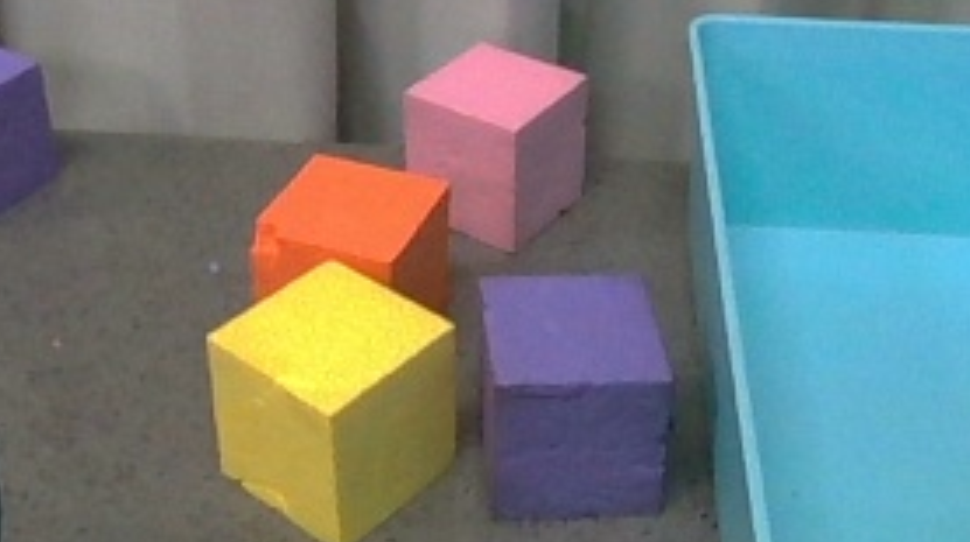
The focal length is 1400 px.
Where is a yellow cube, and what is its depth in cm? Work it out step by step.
Location: (337, 372)
Opposite edges: (229, 324), (443, 471)
Span in pixels = sqrt((443 - 229)**2 + (471 - 324)**2) = 260 px
Real span ~ 9.1 cm
Distance = focal length * real span / span in pixels = 1400 * 9.1 / 260 = 49.0 cm
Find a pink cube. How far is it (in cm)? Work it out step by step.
Location: (492, 120)
Opposite edges: (489, 242), (498, 46)
Span in pixels = sqrt((498 - 489)**2 + (242 - 46)**2) = 196 px
Real span ~ 9.1 cm
Distance = focal length * real span / span in pixels = 1400 * 9.1 / 196 = 65.0 cm
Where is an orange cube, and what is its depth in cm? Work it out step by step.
Location: (376, 222)
Opposite edges: (258, 224), (447, 239)
Span in pixels = sqrt((447 - 258)**2 + (239 - 224)**2) = 190 px
Real span ~ 7.2 cm
Distance = focal length * real span / span in pixels = 1400 * 7.2 / 190 = 53.1 cm
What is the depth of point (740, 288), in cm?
59.4
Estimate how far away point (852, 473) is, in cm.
49.4
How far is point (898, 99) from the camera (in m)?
0.604
